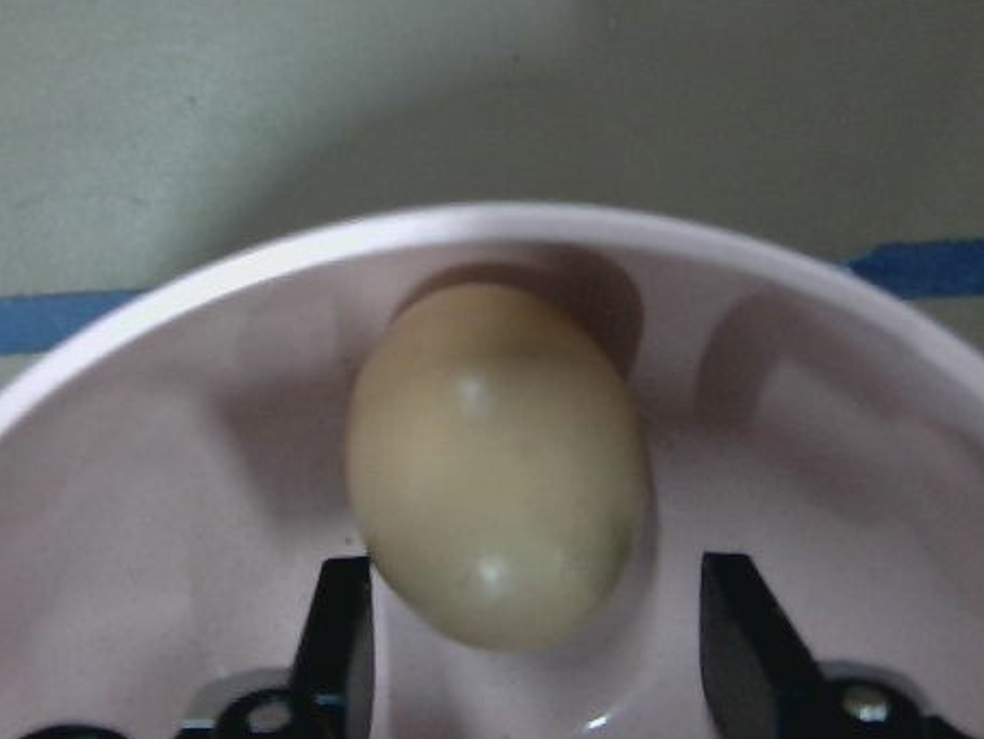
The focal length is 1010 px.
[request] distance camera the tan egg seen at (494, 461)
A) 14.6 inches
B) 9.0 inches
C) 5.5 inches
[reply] C
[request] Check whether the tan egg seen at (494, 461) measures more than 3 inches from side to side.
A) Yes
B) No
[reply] B
